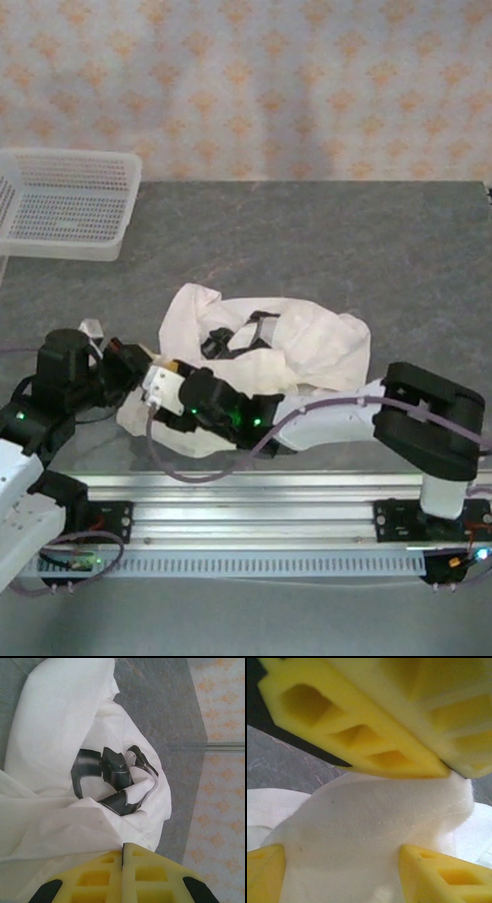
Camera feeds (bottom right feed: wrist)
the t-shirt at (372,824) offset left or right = Right 0.4 inches.
